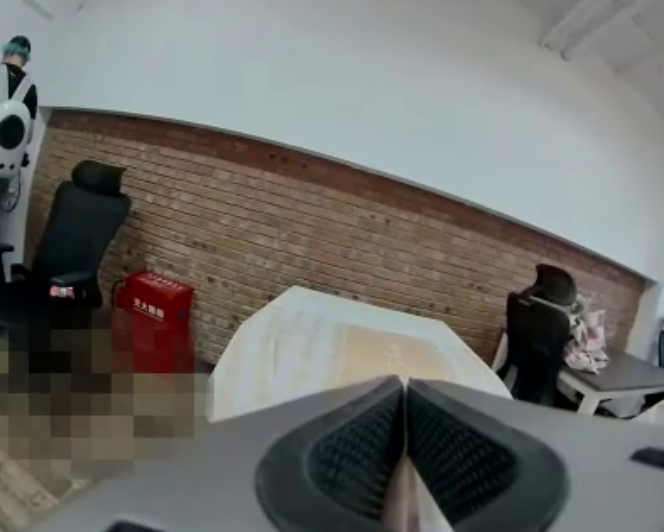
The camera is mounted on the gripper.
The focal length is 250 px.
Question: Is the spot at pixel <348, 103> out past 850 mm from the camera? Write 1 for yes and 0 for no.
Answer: 1

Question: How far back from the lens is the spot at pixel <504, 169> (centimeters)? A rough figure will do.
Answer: I'd estimate 117 cm.

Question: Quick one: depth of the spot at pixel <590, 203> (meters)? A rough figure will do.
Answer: Roughly 1.12 m.

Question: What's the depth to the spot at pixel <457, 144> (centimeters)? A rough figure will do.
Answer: Roughly 118 cm.

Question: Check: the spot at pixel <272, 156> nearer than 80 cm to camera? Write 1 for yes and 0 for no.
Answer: 0

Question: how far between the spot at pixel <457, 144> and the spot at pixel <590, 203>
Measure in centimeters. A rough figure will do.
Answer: roughly 109 cm

